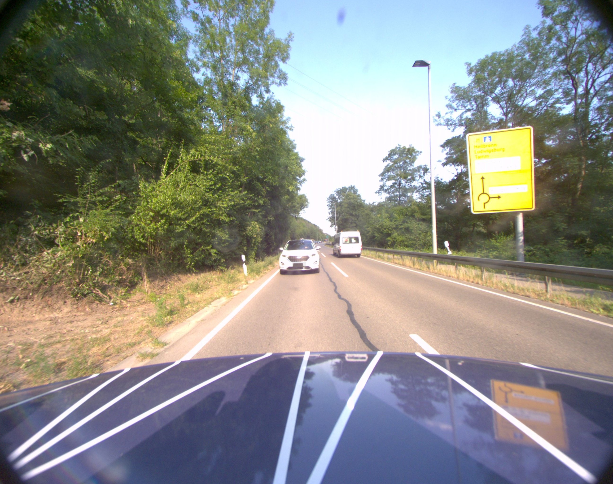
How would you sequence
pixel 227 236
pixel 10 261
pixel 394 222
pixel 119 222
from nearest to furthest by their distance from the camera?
pixel 10 261 → pixel 119 222 → pixel 227 236 → pixel 394 222

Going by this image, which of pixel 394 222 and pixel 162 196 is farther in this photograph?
pixel 394 222

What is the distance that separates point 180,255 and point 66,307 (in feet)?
12.8

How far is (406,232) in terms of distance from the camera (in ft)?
82.8

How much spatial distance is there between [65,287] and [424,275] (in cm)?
1162

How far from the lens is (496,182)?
8.69 meters

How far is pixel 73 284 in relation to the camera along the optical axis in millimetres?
4639

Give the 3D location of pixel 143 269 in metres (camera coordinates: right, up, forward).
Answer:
(-4.99, -0.77, 6.53)

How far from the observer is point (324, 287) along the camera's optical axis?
776 cm

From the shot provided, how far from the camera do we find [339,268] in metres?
12.9

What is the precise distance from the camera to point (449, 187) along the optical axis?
83.3 feet

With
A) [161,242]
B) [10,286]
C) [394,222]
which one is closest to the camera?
[10,286]

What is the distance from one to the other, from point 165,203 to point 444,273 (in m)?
10.8

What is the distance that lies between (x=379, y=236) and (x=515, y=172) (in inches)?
828

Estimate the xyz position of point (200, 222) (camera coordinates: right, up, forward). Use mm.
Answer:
(-3925, 788, 7904)

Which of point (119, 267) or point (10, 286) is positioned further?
point (119, 267)

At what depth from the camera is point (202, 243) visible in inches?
336

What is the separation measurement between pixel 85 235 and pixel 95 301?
1.65 meters

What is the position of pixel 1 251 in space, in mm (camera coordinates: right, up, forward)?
(-5924, -145, 4164)

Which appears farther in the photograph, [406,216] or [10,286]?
[406,216]

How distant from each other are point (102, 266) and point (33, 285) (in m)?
1.88

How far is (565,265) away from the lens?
29.3 ft

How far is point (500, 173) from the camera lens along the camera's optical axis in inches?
344
